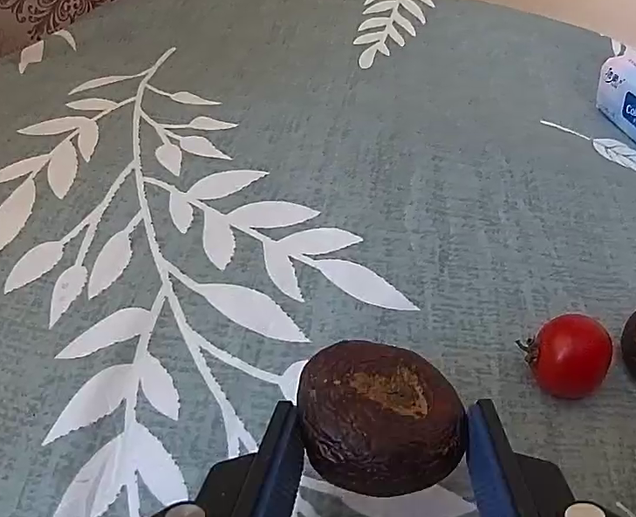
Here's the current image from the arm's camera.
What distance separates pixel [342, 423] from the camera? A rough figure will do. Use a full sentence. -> Pixel [342, 423] appears at a camera distance of 11 cm.
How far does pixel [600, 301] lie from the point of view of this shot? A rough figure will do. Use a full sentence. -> Pixel [600, 301] is at a depth of 20 cm.
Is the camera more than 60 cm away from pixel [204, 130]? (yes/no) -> No.
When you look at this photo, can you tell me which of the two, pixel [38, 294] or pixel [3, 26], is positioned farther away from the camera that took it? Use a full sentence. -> Of the pair pixel [38, 294] and pixel [3, 26], the one farther out is pixel [3, 26].
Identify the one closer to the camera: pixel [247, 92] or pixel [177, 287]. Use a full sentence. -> Between pixel [177, 287] and pixel [247, 92], the nearer to the camera turns out to be pixel [177, 287].
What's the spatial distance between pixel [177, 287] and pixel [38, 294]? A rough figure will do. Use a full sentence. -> Pixel [177, 287] and pixel [38, 294] are 6 cm apart.
